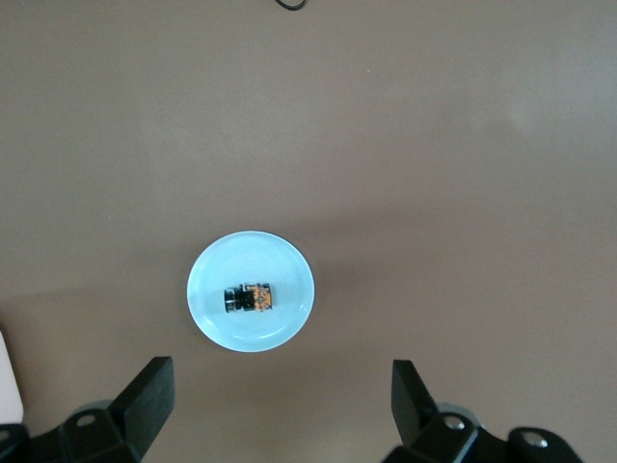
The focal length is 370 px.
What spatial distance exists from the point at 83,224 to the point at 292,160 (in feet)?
1.01

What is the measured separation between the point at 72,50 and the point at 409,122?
0.47 m

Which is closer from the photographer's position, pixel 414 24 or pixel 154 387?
pixel 154 387

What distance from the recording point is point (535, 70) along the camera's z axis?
573 millimetres

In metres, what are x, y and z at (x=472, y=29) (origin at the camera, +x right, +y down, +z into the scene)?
(0.241, -0.304, 0.551)

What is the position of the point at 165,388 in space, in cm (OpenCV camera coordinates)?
(-5.6, 6.0, 14.3)

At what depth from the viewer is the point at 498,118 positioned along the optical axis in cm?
57.7

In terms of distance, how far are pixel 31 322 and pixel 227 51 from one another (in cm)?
47.3

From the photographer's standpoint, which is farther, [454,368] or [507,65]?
[454,368]

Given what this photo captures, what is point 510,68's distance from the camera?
1.861ft

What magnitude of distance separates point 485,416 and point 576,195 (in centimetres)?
41.0

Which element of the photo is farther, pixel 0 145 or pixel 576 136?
pixel 576 136

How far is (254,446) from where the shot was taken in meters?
0.60

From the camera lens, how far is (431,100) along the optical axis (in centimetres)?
55.9

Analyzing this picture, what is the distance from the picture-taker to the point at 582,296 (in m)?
0.64

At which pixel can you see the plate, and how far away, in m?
(289, 260), 0.558 m

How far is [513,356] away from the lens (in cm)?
64.1

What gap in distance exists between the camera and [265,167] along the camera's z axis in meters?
0.54
